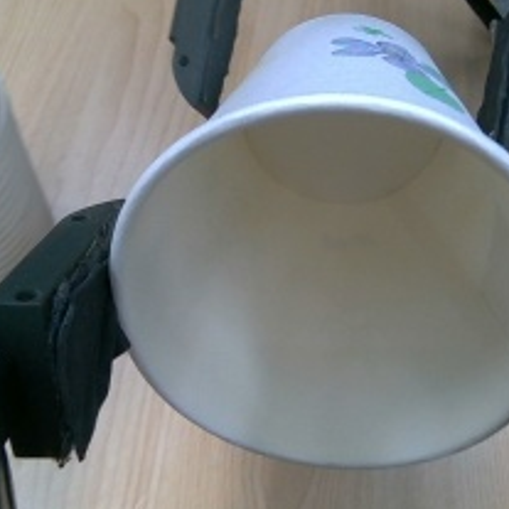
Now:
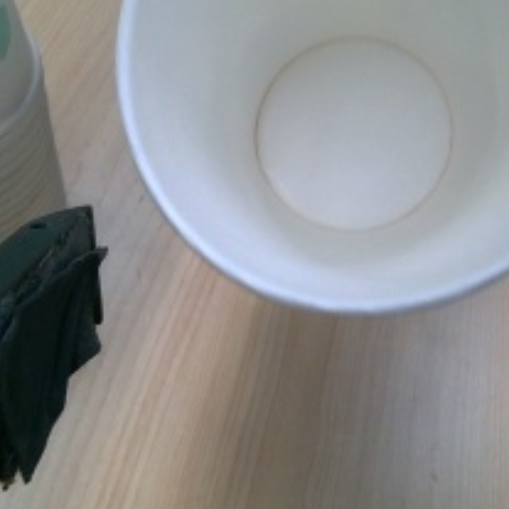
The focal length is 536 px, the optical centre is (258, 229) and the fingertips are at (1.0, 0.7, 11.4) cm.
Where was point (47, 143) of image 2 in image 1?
[24, 165]
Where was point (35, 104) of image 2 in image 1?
[7, 130]
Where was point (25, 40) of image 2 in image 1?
out of view
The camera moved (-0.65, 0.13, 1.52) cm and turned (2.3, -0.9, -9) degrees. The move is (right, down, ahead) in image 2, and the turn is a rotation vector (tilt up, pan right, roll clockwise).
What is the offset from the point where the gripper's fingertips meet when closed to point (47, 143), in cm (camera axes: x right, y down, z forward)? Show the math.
Same point in image 1: (24, 165)
Lens distortion: small
Without the rotation = (24, 165) rotated by (-2.3, 0.9, 9) degrees = (46, 152)
Disparity in y = 152 - 143 = 9 px, too small to triangulate
Estimated depth ~ 18.6 cm
Right of the camera = (x - centre x) * depth / focal length = (47 - 258) * 18.6 / 536 = -7.3 cm
Down from the camera = (y - centre y) * depth / focal length = (143 - 229) * 18.6 / 536 = -3.0 cm
From the fingertips = (right, down, depth) - fingertips = (-7.3, -3.0, 18.6) - (1.0, 0.7, 11.4) = (-8.3, -3.7, 7.2) cm
Between the fingers? no
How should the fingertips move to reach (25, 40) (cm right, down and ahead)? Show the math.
Same point in image 1: out of view, so can't triangulate
Estimated depth ~ 15.7 cm
Right of the camera = (x - centre x) * depth / focal length = (25 - 258) * 15.7 / 536 = -6.8 cm
Down from the camera = (y - centre y) * depth / focal length = (40 - 229) * 15.7 / 536 = -5.5 cm
From the fingertips = (right, down, depth) - fingertips = (-6.8, -5.5, 15.7) - (1.0, 0.7, 11.4) = (-7.8, -6.2, 4.3) cm
Between the fingers? no
